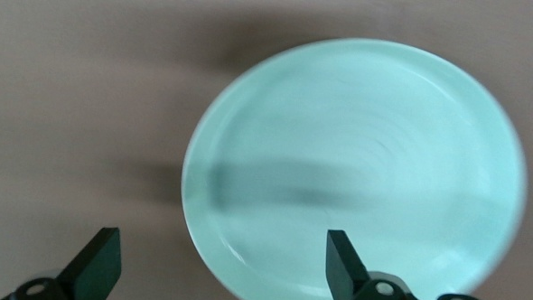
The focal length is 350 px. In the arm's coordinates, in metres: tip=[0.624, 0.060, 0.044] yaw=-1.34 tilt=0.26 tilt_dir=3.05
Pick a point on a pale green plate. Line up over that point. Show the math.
Pale green plate: pixel (367, 137)
Where the gripper would land: (236, 182)
Gap right in the picture: about 0.075 m
Gap up in the picture: about 0.030 m
Picture right, in the arm's axes = (cos(yaw), sin(yaw)) = (cos(-1.34), sin(-1.34)) = (0.229, -0.973)
Picture up, in the arm's axes = (-sin(yaw), cos(yaw)) = (0.973, 0.229)
Move = gap right * picture right + gap up * picture up = 0.075 * (0.229, -0.973) + 0.030 * (0.973, 0.229) = (0.046, -0.066) m
Goal = tip + move = (0.624, 0.060) + (0.046, -0.066) = (0.670, -0.006) m
Length of the move = sqrt(0.046^2 + (-0.066)^2) = 0.080 m
Lined up before moving (within 0.02 m)? 0.080 >= 0.02, so no
